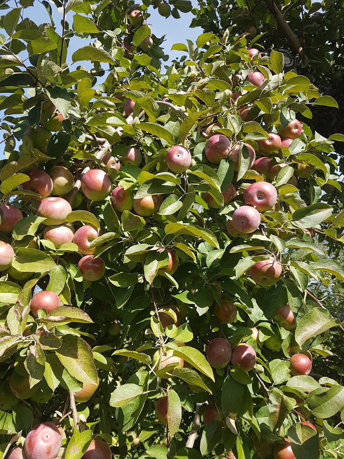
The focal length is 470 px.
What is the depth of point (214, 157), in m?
1.035
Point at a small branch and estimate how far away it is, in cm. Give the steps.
Location: (194, 427)
Edge pixels: (189, 447), (200, 403)
Apparent size = sqrt((200 - 189)^2 + (447 - 403)^2) = 45 px
True size ≈ 13.1 cm
Depth = focal length * true size / apparent size = 470 * 13.1 / 45 = 136.8 cm
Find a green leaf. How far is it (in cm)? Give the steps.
Location: (91, 55)
Edge pixels: (73, 53), (112, 58)
Apparent size = sqrt((112 - 73)^2 + (58 - 53)^2) = 39 px
True size ≈ 8.1 cm
Depth = focal length * true size / apparent size = 470 * 8.1 / 39 = 97.6 cm
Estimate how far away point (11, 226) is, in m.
0.941
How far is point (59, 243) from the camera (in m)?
0.979
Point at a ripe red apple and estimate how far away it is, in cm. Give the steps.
Location: (53, 211)
Edge pixels: (36, 212), (71, 208)
Apparent size = sqrt((71 - 36)^2 + (212 - 208)^2) = 35 px
True size ≈ 7.3 cm
Depth = focal length * true size / apparent size = 470 * 7.3 / 35 = 98.0 cm
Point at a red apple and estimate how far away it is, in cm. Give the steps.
Location: (261, 196)
Edge pixels: (244, 192), (276, 198)
Apparent size = sqrt((276 - 244)^2 + (198 - 192)^2) = 33 px
True size ≈ 7.0 cm
Depth = focal length * true size / apparent size = 470 * 7.0 / 33 = 99.7 cm
